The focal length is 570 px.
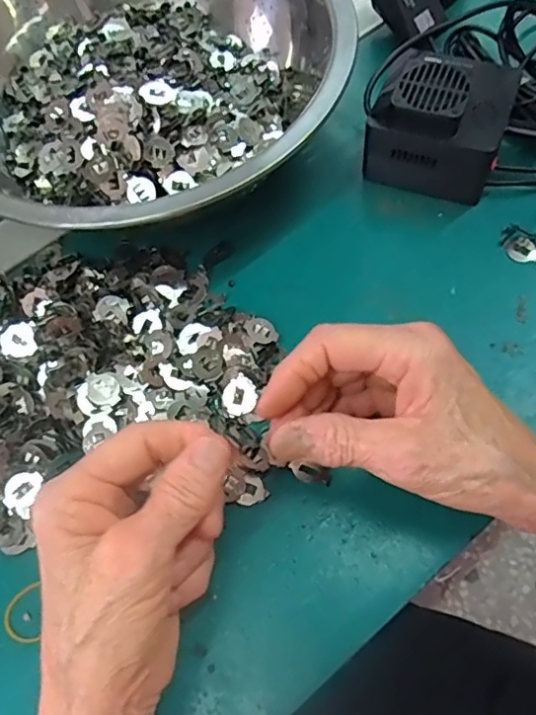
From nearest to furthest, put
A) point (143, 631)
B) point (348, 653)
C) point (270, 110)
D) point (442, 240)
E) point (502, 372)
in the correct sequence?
point (143, 631), point (348, 653), point (502, 372), point (442, 240), point (270, 110)

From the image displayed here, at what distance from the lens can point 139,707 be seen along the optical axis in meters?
0.210

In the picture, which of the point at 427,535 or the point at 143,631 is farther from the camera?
the point at 427,535

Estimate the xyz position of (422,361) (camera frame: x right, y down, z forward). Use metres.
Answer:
(0.061, 0.002, 0.223)

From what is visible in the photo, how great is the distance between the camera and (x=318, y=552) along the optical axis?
0.273 m

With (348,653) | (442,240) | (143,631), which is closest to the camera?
(143,631)

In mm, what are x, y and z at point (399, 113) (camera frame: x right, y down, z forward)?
(74, -138, 319)

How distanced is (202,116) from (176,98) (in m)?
0.018

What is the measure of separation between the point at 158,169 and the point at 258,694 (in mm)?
273

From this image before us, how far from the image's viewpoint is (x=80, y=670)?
7.61 inches

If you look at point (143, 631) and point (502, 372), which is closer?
point (143, 631)

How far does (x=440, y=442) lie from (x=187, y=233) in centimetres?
22.2

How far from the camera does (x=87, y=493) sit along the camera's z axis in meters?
0.220

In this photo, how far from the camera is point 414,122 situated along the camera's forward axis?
1.049 feet

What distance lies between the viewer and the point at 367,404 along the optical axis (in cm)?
28.2

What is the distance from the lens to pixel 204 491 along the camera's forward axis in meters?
0.223

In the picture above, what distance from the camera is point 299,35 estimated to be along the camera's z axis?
0.389m

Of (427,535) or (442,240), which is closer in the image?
(427,535)

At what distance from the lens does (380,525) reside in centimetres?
27.6

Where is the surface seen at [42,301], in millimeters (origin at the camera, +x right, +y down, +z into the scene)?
(-132, -33, 337)

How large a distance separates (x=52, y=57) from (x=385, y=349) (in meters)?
0.329

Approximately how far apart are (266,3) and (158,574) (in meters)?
0.374
